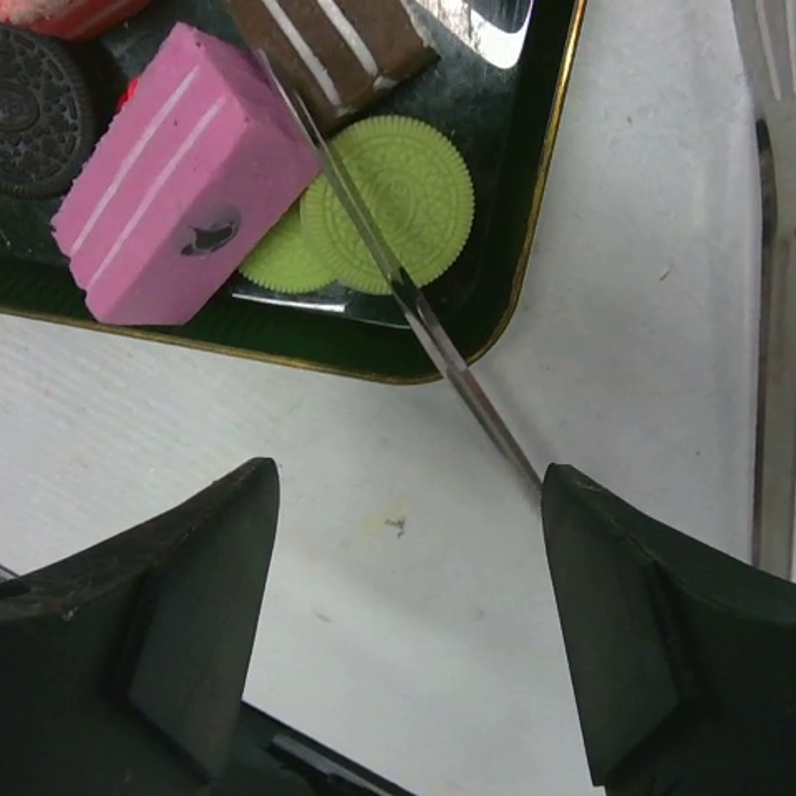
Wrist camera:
Does the dark round cookie seen at (5, 95) fall outside a 20 centimetres radius around the gripper's fingertips? Yes or no?
No

Horizontally, relative to the tray seen at (493, 95), is the dark round cookie seen at (5, 95) left or right in the picture?
Left

Is moving the gripper left a move away from the pink cake slice seen at (204, 158)? Yes or no?
No

